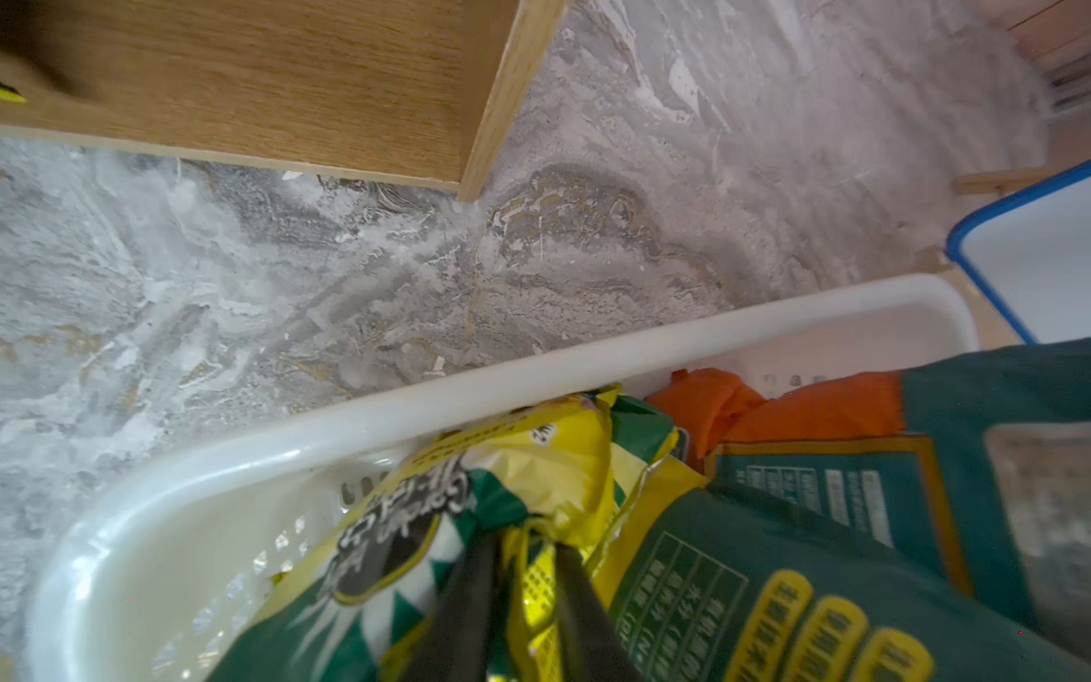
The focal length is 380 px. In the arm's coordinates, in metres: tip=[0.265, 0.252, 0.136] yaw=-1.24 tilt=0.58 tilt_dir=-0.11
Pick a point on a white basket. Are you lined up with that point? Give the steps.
White basket: at (531, 377)
Spot straight below the gripper: (467, 442)
Offset right in the picture ≈ 0.007 m
Offset up in the picture ≈ 0.040 m
Picture right, in the arm's axes = (cos(yaw), sin(yaw)) = (cos(-1.24), sin(-1.24)) = (0.325, -0.946)
Picture up, in the arm's axes = (-sin(yaw), cos(yaw)) = (0.946, 0.325)
Move = offset right × picture right + offset up × picture up = 0.007 × (0.325, -0.946) + 0.040 × (0.946, 0.325) = (0.040, 0.006) m
Target = tip + move = (0.265, 0.252) + (0.040, 0.006) = (0.305, 0.258) m
Distance to move = √(0.040² + 0.006²) = 0.040 m
Lined up (within 0.02 m)? 0.040 ≥ 0.02, so no
